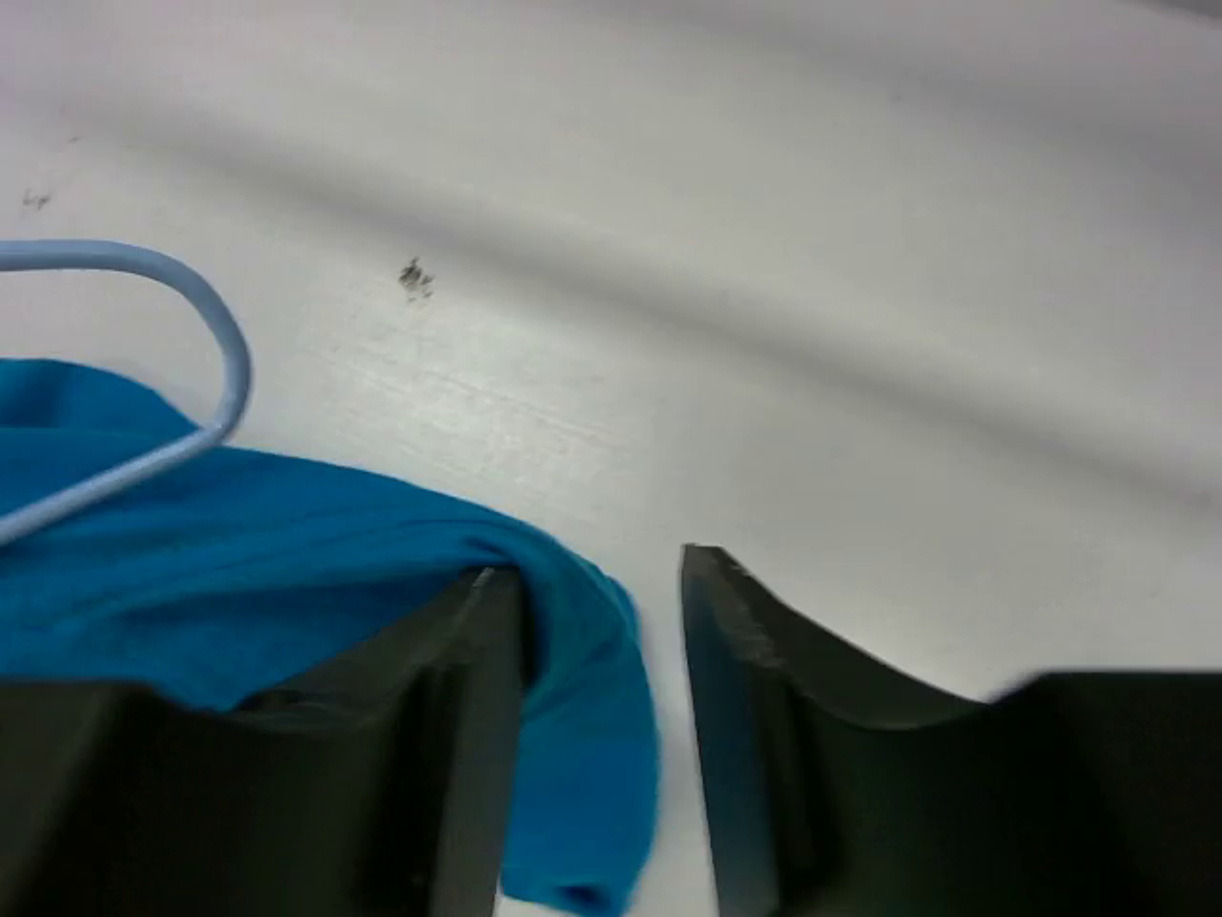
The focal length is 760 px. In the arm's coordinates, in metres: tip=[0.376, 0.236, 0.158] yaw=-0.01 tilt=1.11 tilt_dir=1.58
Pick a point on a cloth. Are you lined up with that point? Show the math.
Cloth: pixel (222, 577)
Going straight down, the gripper lands at: (626, 605)
Error right in the image ≈ -0.139 m
Error up in the image ≈ 0.007 m
Image right, in the arm's axes = (cos(yaw), sin(yaw)) = (cos(-0.01), sin(-0.01)) = (1.000, -0.010)
Image up, in the arm's axes = (-sin(yaw), cos(yaw)) = (0.010, 1.000)
Move = error right * image right + error up * image up = -0.139 * (1.000, -0.010) + 0.007 * (0.010, 1.000) = (-0.139, 0.008) m
Goal = tip + move = (0.376, 0.236) + (-0.139, 0.008) = (0.237, 0.244) m
Distance to move = sqrt((-0.139)^2 + 0.008^2) = 0.139 m
Lined up (within 0.02 m)? 0.139 >= 0.02, so no
